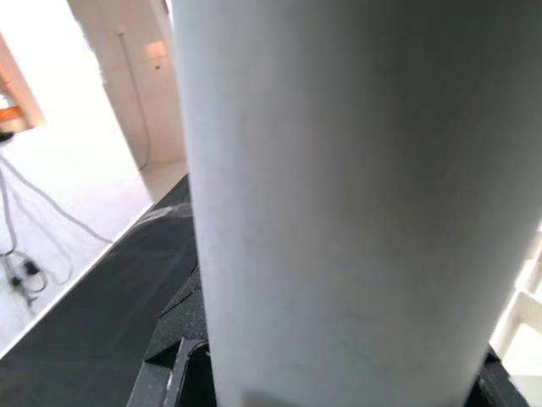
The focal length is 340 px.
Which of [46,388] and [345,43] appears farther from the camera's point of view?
[46,388]

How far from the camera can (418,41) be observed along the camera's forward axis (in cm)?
3.8

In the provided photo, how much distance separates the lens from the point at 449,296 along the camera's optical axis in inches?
1.95

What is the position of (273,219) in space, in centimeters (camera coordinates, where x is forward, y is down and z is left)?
(4.6, 0.3, 0.0)

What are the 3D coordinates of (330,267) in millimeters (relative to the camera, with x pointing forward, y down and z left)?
(47, 9, -8)

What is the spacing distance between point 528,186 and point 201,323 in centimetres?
5.8

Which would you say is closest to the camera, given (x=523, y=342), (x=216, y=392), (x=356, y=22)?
(x=356, y=22)

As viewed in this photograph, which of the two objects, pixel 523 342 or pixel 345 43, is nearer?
pixel 345 43

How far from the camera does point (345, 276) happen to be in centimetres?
4.8

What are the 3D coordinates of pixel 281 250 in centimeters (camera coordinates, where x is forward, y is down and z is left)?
(4.8, 0.7, -0.1)

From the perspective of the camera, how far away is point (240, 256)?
0.169 ft

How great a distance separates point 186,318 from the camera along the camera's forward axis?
0.227 feet

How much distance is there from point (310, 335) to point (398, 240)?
21 millimetres

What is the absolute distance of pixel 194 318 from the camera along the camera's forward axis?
0.224 feet

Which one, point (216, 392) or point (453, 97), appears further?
point (216, 392)

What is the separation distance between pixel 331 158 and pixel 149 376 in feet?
0.17

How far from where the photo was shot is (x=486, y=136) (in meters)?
0.04

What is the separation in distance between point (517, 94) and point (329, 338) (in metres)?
0.04

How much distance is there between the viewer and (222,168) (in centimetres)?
4.8

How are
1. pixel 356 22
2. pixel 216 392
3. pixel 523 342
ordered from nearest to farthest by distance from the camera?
1. pixel 356 22
2. pixel 216 392
3. pixel 523 342

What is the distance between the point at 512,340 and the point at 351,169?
0.34m

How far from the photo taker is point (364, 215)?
4.4cm
